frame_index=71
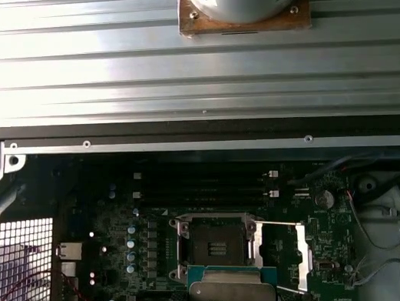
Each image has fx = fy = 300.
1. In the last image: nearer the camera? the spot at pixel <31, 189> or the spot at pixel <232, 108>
The spot at pixel <31, 189> is closer to the camera.
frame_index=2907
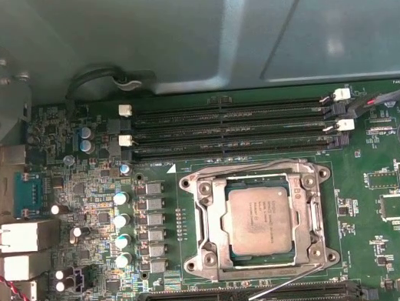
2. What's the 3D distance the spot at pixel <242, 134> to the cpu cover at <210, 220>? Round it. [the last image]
Somewhere around 6 centimeters.
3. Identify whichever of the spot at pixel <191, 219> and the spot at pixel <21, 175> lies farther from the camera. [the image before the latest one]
That would be the spot at pixel <191, 219>.
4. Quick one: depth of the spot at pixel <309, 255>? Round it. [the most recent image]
Roughly 19 centimeters.
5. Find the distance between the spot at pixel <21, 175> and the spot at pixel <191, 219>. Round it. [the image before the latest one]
Around 17 centimeters.
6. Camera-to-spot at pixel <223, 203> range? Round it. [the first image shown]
Roughly 33 centimeters from the viewpoint.
